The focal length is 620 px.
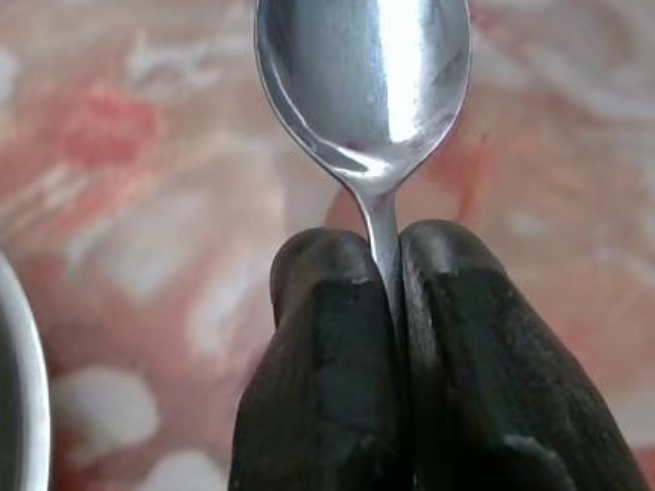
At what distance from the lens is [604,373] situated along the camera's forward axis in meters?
0.183

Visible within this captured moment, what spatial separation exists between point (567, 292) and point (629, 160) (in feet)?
0.250

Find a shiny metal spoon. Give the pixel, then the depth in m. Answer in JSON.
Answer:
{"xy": [363, 37], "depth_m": 0.111}

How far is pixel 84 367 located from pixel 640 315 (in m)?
0.167

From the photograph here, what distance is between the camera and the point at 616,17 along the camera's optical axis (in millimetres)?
307

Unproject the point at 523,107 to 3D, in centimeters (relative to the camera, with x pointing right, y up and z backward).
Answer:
(8.0, 5.6, -25.5)

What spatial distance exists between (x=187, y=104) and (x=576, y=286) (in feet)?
0.501

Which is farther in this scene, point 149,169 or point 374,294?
point 149,169

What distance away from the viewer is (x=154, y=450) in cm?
15.0

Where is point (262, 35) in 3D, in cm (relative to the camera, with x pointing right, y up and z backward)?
(-1.2, 3.9, -11.5)

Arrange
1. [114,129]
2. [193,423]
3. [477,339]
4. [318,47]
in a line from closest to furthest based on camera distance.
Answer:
1. [477,339]
2. [318,47]
3. [193,423]
4. [114,129]

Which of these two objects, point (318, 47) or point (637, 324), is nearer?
point (318, 47)

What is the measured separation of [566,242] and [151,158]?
145 millimetres

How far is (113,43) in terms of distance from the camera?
0.826ft

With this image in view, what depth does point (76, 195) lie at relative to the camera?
0.654 ft

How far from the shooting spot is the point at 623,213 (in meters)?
0.224

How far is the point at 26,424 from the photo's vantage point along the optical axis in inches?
4.60

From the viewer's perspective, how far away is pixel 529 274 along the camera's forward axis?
7.92 inches
